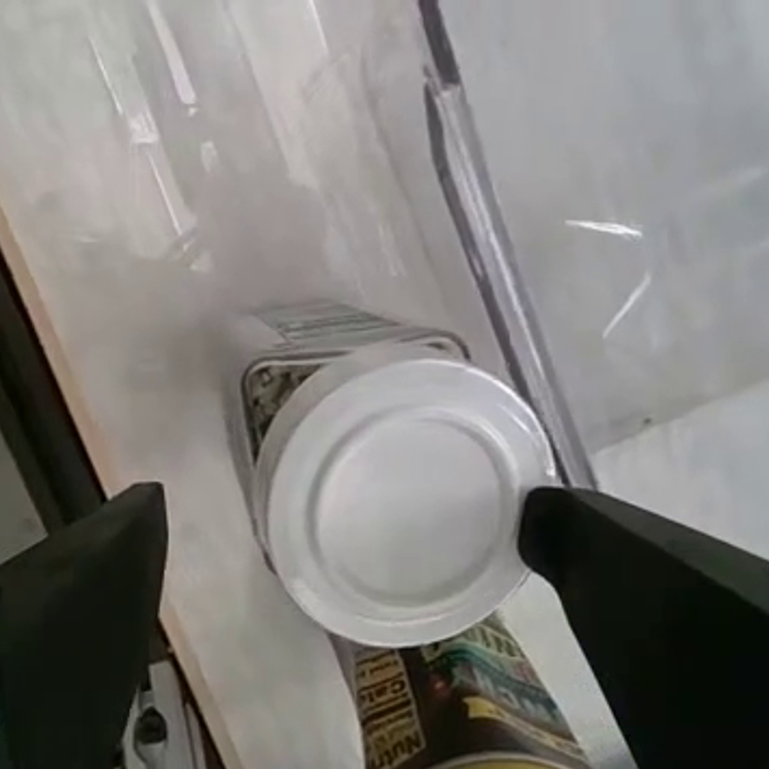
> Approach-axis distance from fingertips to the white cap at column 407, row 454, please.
Approx. 1.3 cm.
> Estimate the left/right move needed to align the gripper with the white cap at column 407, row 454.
0.9 cm to the right.
